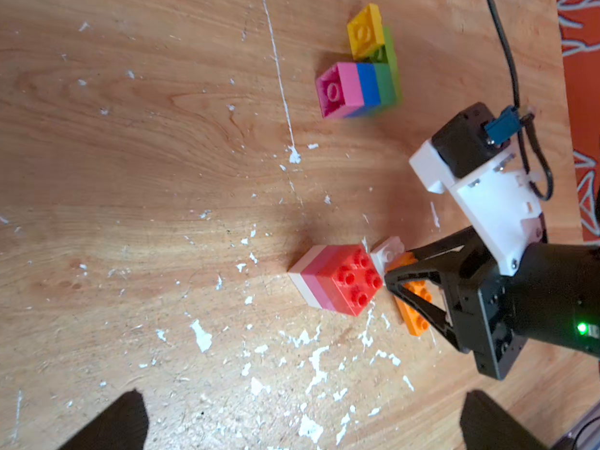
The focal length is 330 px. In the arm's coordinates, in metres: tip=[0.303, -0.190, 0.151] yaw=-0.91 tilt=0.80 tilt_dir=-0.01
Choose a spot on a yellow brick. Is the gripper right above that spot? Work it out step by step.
Yellow brick: at (364, 28)
Spot straight below the gripper: (190, 332)
Offset right in the image ~ 0.133 m
Offset up in the image ~ 0.231 m
Image right, in the arm's axes = (cos(yaw), sin(yaw)) = (cos(-0.91), sin(-0.91)) = (0.614, -0.790)
Image up, in the arm's axes = (-sin(yaw), cos(yaw)) = (0.790, 0.614)
Move = offset right * image right + offset up * image up = 0.133 * (0.614, -0.790) + 0.231 * (0.790, 0.614) = (0.264, 0.037) m
New position = tip + move = (0.303, -0.190) + (0.264, 0.037) = (0.567, -0.153) m
Distance to move = sqrt(0.264**2 + 0.037**2) = 0.267 m
Lined up (within 0.02 m)? 0.267 >= 0.02, so no
